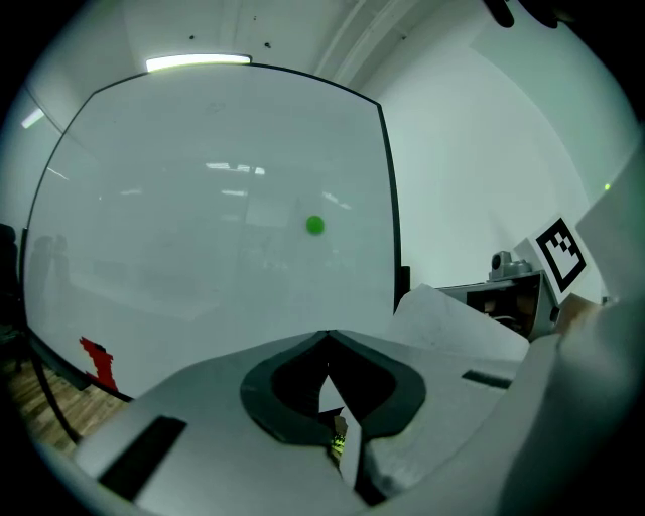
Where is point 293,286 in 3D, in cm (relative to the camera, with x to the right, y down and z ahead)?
(-4.6, 4.7, 23.4)

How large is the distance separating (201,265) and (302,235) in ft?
0.547

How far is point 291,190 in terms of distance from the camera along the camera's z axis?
25.2cm

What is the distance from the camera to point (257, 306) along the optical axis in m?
0.211

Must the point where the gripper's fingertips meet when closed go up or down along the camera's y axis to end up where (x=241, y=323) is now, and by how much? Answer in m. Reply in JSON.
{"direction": "down", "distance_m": 0.045}

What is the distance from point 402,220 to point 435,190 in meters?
0.159

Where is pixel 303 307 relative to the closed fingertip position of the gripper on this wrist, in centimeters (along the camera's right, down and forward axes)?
(-3.9, 2.8, 12.5)

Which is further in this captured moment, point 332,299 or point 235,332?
point 332,299

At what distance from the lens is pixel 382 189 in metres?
0.329

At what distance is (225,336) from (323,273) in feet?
0.603

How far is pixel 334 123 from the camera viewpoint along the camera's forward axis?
30.4 cm

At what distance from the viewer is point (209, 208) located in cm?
20.1

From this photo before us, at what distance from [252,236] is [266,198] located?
70mm

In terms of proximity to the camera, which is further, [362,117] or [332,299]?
[362,117]

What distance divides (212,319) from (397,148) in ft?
1.885

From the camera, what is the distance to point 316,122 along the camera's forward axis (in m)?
0.287

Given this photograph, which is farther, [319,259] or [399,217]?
[399,217]

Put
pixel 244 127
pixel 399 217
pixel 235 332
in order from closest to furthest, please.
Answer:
pixel 235 332
pixel 244 127
pixel 399 217

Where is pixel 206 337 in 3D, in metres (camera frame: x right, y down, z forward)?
(-0.176, 0.121, 0.179)

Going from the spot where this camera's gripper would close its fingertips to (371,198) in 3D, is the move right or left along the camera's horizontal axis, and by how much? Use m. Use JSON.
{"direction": "right", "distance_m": 0.098}

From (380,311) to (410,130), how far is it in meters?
0.529

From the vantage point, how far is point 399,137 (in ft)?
1.150

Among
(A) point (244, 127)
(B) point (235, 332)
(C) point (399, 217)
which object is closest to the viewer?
(B) point (235, 332)

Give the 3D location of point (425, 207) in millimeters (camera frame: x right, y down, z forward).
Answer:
(265, -129, 340)

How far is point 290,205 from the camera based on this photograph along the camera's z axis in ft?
0.817

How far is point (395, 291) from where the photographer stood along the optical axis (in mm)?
310

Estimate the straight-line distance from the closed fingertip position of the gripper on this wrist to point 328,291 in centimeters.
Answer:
14.3
